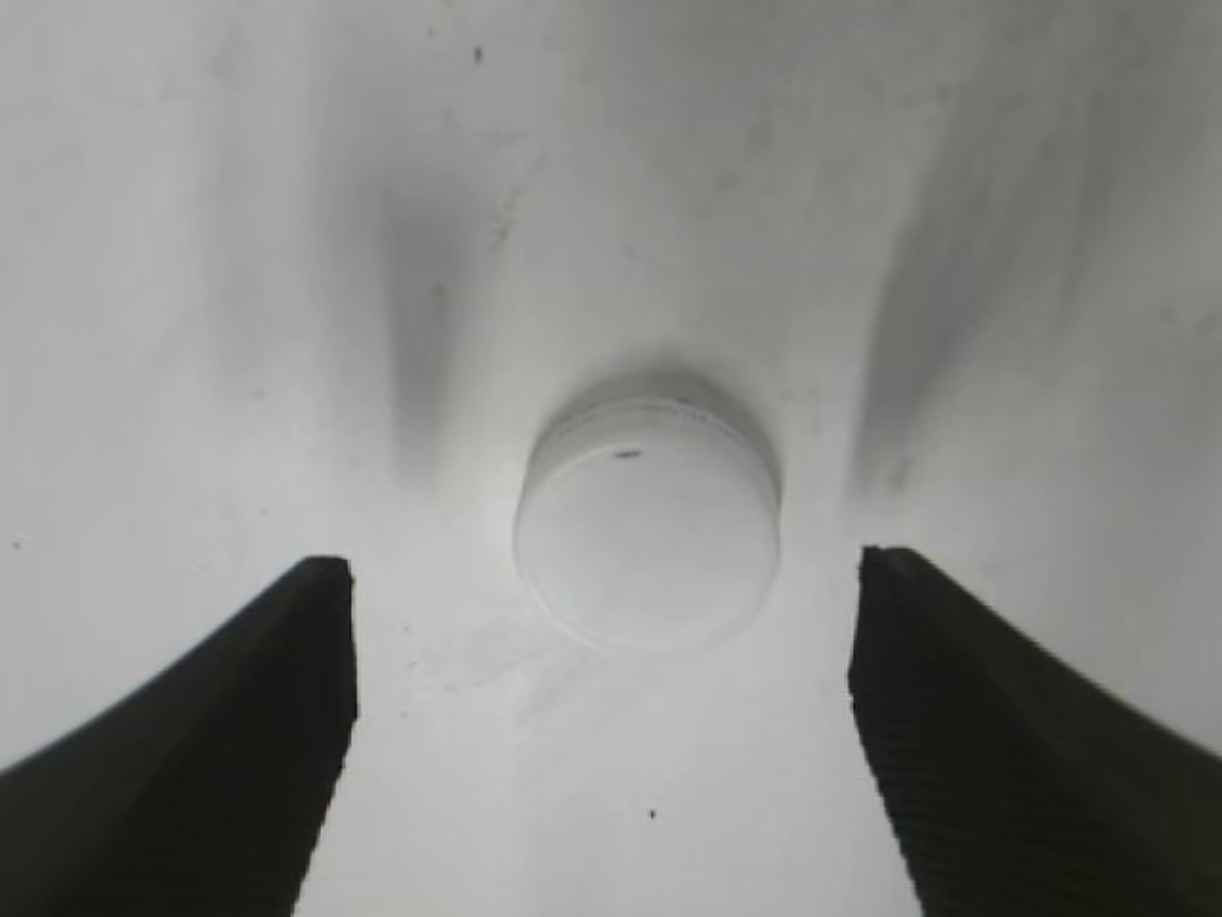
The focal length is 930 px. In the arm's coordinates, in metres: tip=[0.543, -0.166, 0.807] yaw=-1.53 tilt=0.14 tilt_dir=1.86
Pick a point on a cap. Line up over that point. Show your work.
Cap: at (648, 518)
Going straight down, the gripper lands at: (621, 541)
Error right in the image ≈ 0.003 m
Error up in the image ≈ 0.004 m
Image right, in the arm's axes = (cos(yaw), sin(yaw)) = (cos(-1.53), sin(-1.53)) = (0.041, -0.999)
Image up, in the arm's axes = (-sin(yaw), cos(yaw)) = (0.999, 0.041)
Move = error right × image right + error up × image up = 0.003 × (0.041, -0.999) + 0.004 × (0.999, 0.041) = (0.004, -0.003) m
Target = tip + move = (0.543, -0.166) + (0.004, -0.003) = (0.547, -0.169) m
Length of the move = √(0.004² + (-0.003)²) = 0.005 m
Lined up before moving (within 0.02 m)? 0.005 < 0.02, so yes
